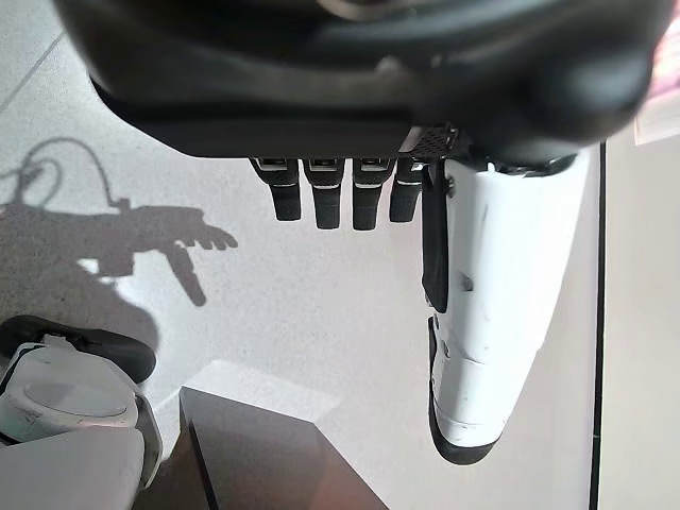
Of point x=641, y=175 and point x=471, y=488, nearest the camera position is point x=471, y=488.
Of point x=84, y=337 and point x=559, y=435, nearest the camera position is point x=84, y=337.
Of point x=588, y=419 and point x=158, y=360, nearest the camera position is point x=158, y=360.
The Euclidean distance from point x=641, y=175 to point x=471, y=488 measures 200 centimetres.
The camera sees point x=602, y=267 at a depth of 198 centimetres.
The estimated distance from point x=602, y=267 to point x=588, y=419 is 82 centimetres.
